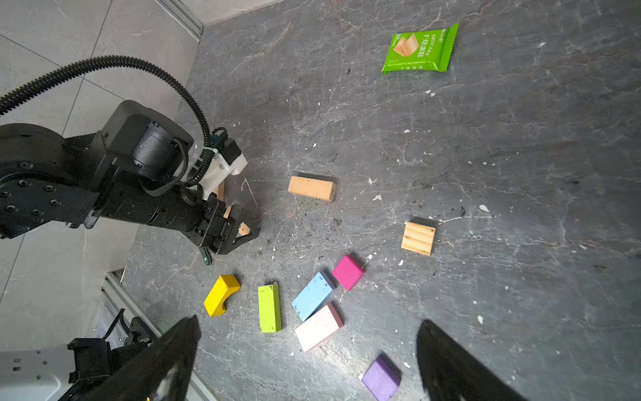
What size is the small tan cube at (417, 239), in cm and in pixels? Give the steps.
Physical span ≈ 2.9 cm
Edge pixels: (415, 251), (421, 225)
Apparent span = √((421 − 415)² + (251 − 225)²) = 27 px
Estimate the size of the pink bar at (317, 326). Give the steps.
Physical span ≈ 6.3 cm
Edge pixels: (299, 340), (337, 313)
Apparent span = √((337 − 299)² + (340 − 313)²) = 47 px
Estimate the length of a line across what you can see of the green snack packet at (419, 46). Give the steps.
Physical span ≈ 4.9 cm
Edge pixels: (419, 31), (421, 69)
Apparent span = √((421 − 419)² + (69 − 31)²) = 38 px
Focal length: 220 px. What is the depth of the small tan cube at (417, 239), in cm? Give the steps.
Distance = focal length × physical span ÷ apparent span = 220 × 2.9 ÷ 27 = 23.6 cm
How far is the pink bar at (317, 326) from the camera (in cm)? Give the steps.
Distance = focal length × physical span ÷ apparent span = 220 × 6.3 ÷ 47 = 29.5 cm
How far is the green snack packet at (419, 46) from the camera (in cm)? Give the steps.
Distance = focal length × physical span ÷ apparent span = 220 × 4.9 ÷ 38 = 28.4 cm
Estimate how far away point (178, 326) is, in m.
0.082
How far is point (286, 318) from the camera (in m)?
0.327
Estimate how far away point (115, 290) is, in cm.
59.9
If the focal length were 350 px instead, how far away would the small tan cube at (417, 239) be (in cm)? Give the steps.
Distance = focal length × physical span ÷ apparent span = 350 × 2.9 ÷ 27 = 37.6 cm
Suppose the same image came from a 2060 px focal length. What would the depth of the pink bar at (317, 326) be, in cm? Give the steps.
Distance = focal length × physical span ÷ apparent span = 2060 × 6.3 ÷ 47 = 276.1 cm
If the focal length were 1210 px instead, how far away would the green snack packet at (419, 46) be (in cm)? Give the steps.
Distance = focal length × physical span ÷ apparent span = 1210 × 4.9 ÷ 38 = 156.0 cm
